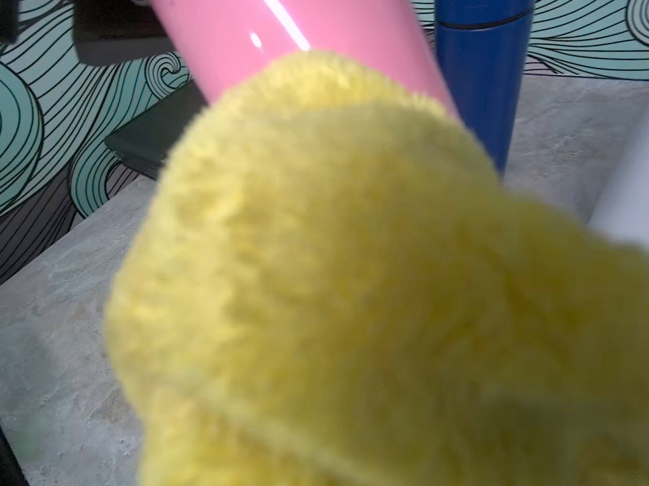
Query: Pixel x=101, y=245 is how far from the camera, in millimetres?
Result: I'd estimate 482 mm.
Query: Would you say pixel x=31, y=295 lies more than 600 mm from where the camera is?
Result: no
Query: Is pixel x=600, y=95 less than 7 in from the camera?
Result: no
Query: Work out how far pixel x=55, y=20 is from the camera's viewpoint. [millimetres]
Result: 482 mm from the camera.
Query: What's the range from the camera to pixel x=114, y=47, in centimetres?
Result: 10.1 cm from the camera.
